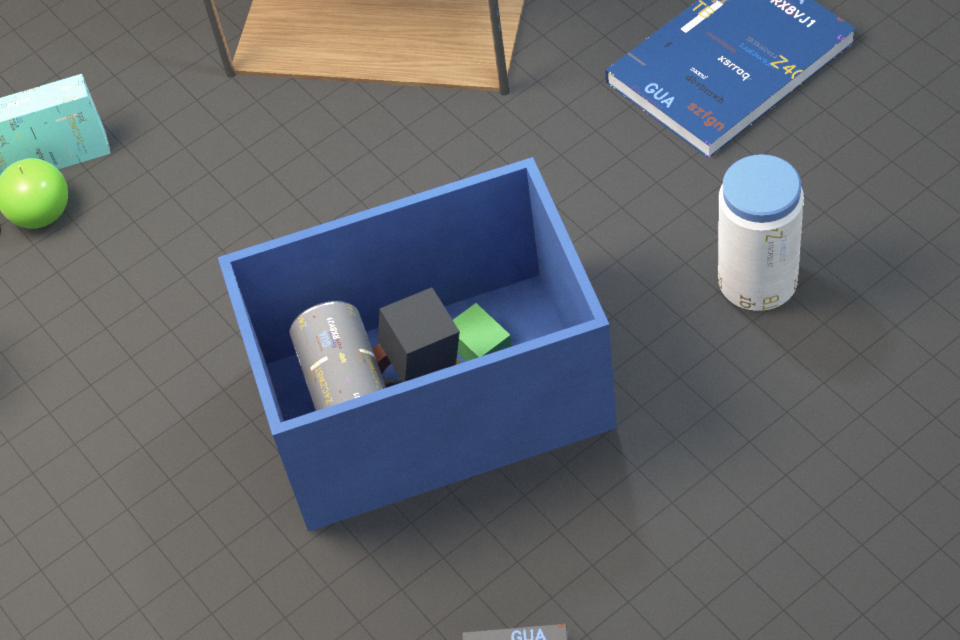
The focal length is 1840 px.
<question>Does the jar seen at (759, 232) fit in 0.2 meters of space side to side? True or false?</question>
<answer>true</answer>
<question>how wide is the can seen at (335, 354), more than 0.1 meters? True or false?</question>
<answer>false</answer>
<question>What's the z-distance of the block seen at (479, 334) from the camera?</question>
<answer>1.74 meters</answer>
